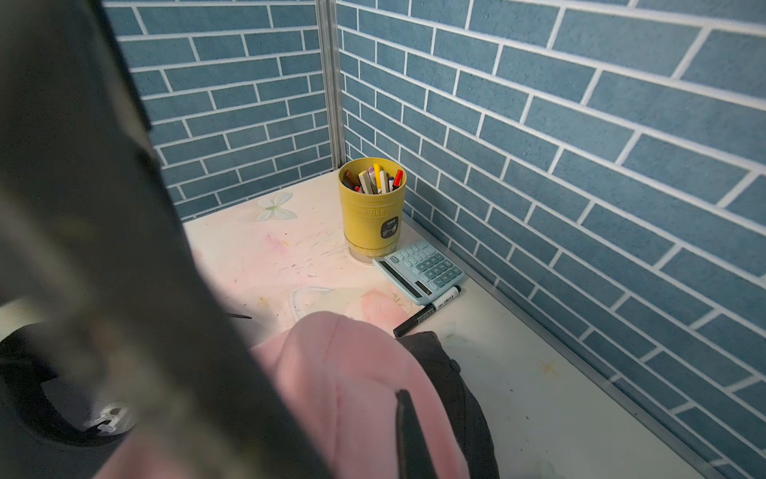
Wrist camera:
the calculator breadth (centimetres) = 11.6
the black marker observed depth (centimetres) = 47.9
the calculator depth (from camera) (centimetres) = 50.2
